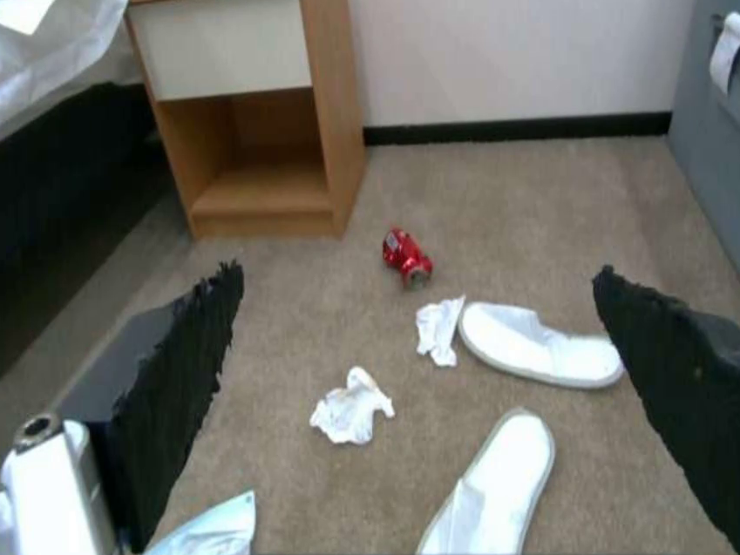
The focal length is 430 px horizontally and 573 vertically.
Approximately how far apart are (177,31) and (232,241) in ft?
1.220

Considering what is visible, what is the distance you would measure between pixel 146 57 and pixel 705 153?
1197 mm

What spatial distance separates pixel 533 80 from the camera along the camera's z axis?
1128 mm

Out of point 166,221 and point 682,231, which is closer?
point 682,231

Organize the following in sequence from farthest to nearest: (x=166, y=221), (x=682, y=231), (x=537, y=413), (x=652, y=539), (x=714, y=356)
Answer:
(x=166, y=221) → (x=682, y=231) → (x=537, y=413) → (x=652, y=539) → (x=714, y=356)

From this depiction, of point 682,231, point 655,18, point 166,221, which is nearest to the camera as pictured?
point 682,231

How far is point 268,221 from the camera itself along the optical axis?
1.042 m

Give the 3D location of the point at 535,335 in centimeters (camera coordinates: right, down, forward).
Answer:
(27.3, 7.1, 68.7)

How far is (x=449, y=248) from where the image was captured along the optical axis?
93.3cm

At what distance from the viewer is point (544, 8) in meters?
1.048

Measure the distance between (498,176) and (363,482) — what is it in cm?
73.5

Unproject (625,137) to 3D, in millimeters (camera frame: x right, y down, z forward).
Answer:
(705, -291, 1141)

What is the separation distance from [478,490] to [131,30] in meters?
0.914

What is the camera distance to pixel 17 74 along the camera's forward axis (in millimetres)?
692

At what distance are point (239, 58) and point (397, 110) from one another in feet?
1.705

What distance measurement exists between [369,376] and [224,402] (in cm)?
25.6

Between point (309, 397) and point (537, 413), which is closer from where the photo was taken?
point (537, 413)

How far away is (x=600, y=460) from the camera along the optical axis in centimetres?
57.1

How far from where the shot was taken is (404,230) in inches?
39.29

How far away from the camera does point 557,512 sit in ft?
1.755

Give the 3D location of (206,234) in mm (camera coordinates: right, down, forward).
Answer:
(-418, -82, 1094)

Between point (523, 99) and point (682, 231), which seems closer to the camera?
point (682, 231)

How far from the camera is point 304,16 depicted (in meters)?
0.799
